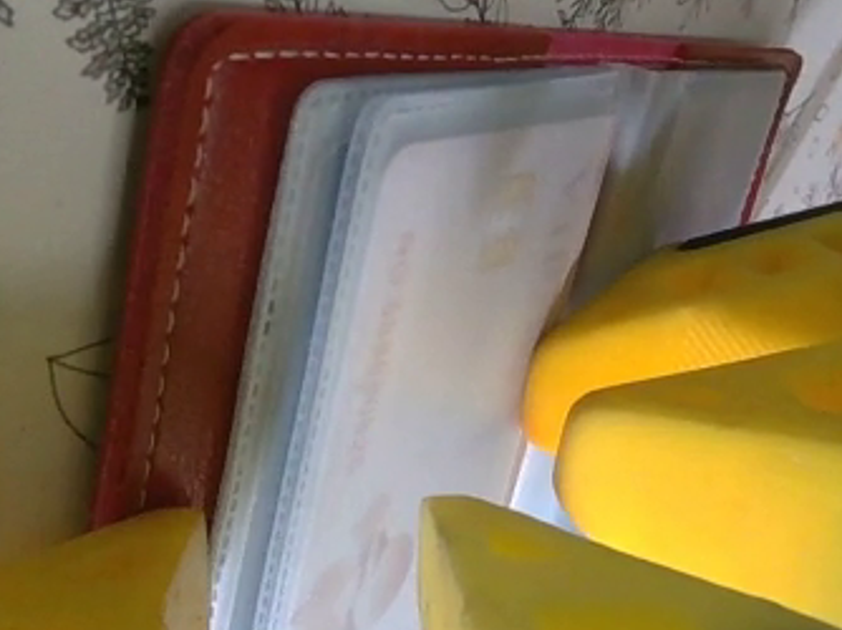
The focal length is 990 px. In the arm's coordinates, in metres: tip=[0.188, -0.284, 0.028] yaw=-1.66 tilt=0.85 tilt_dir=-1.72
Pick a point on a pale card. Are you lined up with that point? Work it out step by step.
Pale card: pixel (452, 263)
Spot straight below the gripper: (254, 508)
Error right in the image ≈ 0.032 m
Error up in the image ≈ 0.015 m
Image right, in the arm's axes = (cos(yaw), sin(yaw)) = (cos(-1.66), sin(-1.66)) = (-0.089, -0.996)
Image up, in the arm's axes = (-sin(yaw), cos(yaw)) = (0.996, -0.089)
Move = error right * image right + error up * image up = 0.032 * (-0.089, -0.996) + 0.015 * (0.996, -0.089) = (0.012, -0.033) m
New position = tip + move = (0.188, -0.284) + (0.012, -0.033) = (0.200, -0.317) m
Length of the move = sqrt(0.012^2 + (-0.033)^2) = 0.035 m
Lined up (within 0.02 m)? 0.035 >= 0.02, so no
